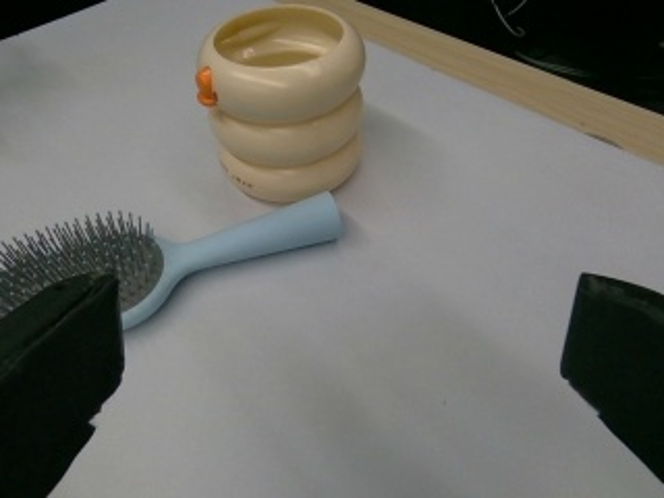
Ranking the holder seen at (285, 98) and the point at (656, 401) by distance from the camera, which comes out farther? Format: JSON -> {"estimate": "holder seen at (285, 98)"}
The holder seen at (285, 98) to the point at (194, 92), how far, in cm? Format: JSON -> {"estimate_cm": 20.0}
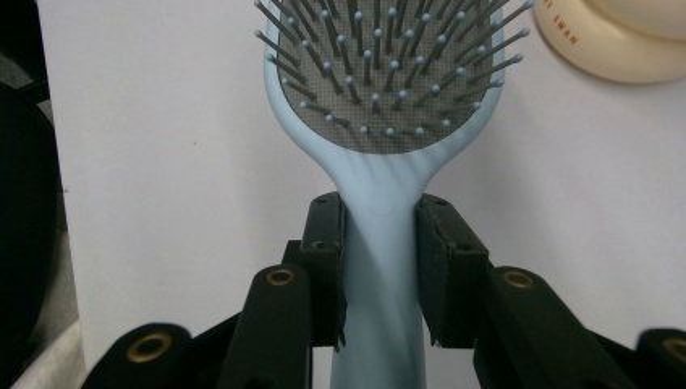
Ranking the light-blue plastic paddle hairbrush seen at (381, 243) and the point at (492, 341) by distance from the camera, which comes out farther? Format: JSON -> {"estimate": "light-blue plastic paddle hairbrush seen at (381, 243)"}
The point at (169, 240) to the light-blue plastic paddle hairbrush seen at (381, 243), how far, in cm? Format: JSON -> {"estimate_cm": 13.1}
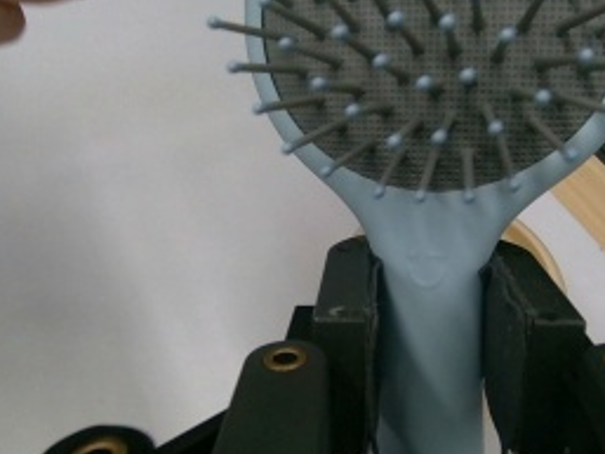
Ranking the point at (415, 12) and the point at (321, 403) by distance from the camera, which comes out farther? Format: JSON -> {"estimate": "point at (415, 12)"}
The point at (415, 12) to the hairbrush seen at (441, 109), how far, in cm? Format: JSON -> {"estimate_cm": 1.6}
